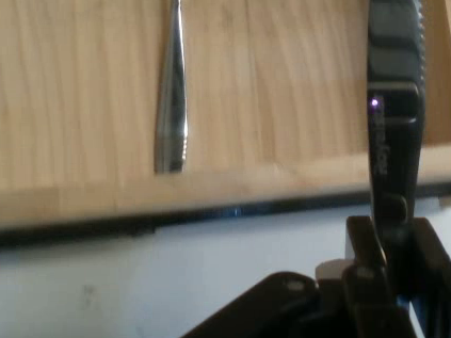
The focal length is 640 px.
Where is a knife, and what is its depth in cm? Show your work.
Pixel: (396, 57)
Edge pixels: (367, 81), (423, 82)
Apparent span = √((423 − 367)² + (82 − 81)²) = 56 px
True span ≈ 1.4 cm
Distance = focal length × true span / apparent span = 640 × 1.4 / 56 = 16.0 cm
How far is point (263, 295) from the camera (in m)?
0.132
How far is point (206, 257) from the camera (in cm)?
43.0
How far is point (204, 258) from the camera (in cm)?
43.0
